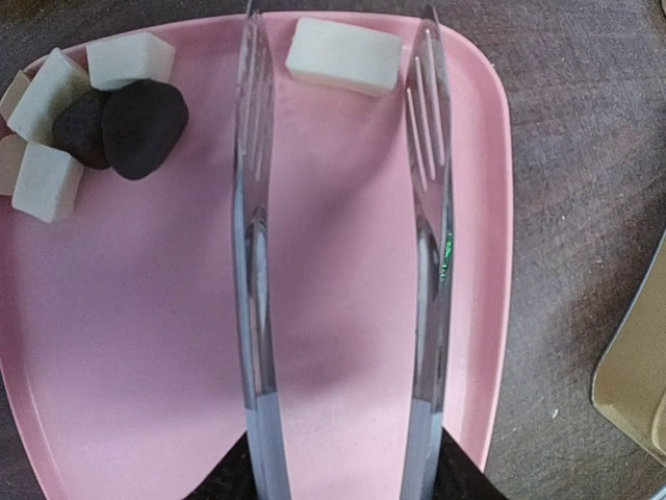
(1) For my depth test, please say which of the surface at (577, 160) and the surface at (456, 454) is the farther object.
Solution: The surface at (577, 160)
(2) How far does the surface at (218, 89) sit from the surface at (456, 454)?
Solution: 5.5 inches
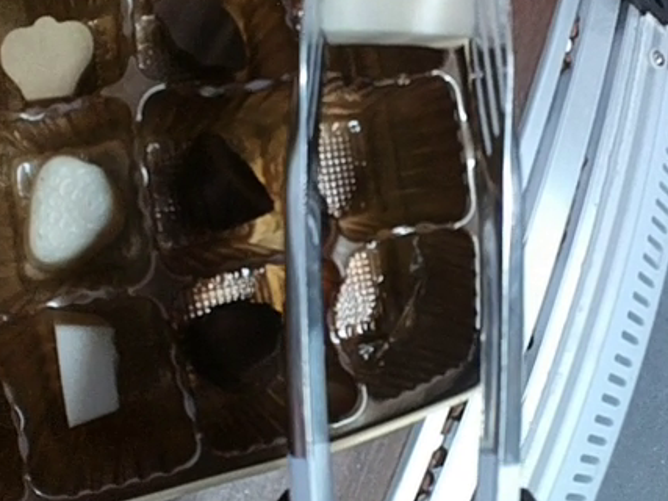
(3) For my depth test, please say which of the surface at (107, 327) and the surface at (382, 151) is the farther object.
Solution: The surface at (382, 151)
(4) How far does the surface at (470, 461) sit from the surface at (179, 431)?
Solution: 5.3 inches
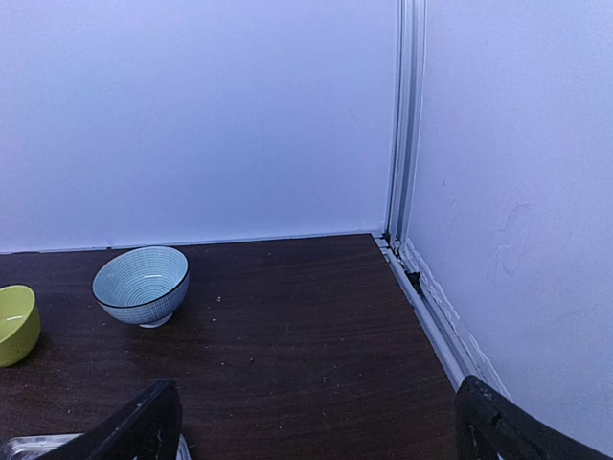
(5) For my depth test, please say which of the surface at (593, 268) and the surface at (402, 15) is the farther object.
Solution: The surface at (402, 15)
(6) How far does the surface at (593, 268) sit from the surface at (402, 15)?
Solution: 15.1 inches
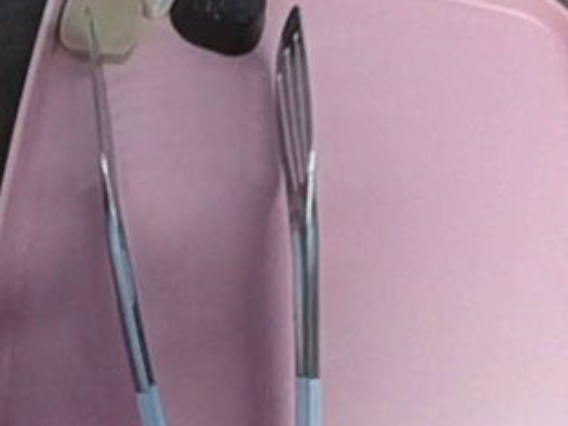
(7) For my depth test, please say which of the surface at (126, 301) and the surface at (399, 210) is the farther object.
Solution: The surface at (399, 210)
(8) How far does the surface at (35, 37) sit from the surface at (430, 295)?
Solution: 6.6 inches
